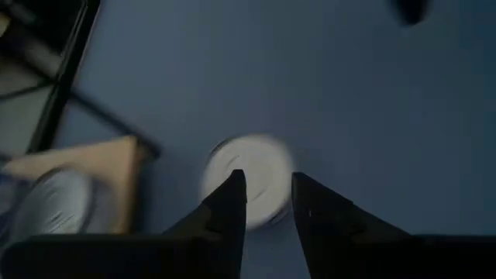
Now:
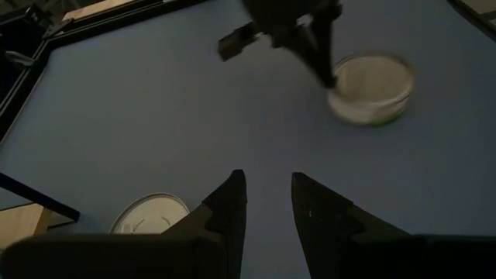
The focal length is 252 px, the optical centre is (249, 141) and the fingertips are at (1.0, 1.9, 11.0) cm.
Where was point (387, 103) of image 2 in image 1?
out of view
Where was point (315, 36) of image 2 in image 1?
out of view
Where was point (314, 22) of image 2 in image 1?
out of view
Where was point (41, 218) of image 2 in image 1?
[135, 154]
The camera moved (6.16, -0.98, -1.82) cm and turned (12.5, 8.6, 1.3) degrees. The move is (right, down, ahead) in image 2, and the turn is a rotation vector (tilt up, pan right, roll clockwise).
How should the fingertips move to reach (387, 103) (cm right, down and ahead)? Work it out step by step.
In image 1: out of view, so can't triangulate
Depth ≈ 25.3 cm
Right of the camera = (x − centre x) × depth ÷ focal length = (387 − 249) × 25.3 ÷ 252 = 13.9 cm
Down from the camera = (y − centre y) × depth ÷ focal length = (103 − 141) × 25.3 ÷ 252 = -3.8 cm
Offset = (right, down, depth) − fingertips = (13.9, -3.8, 25.3) − (1.0, 1.9, 11.0) = (12.9, -5.7, 14.3) cm
Between the fingers? no
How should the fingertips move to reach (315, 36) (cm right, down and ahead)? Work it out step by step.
In image 1: out of view, so can't triangulate
Depth ≈ 24.2 cm
Right of the camera = (x − centre x) × depth ÷ focal length = (315 − 249) × 24.2 ÷ 252 = 6.3 cm
Down from the camera = (y − centre y) × depth ÷ focal length = (36 − 141) × 24.2 ÷ 252 = -10.1 cm
Offset = (right, down, depth) − fingertips = (6.3, -10.1, 24.2) − (1.0, 1.9, 11.0) = (5.3, -12.0, 13.2) cm
Between the fingers? no
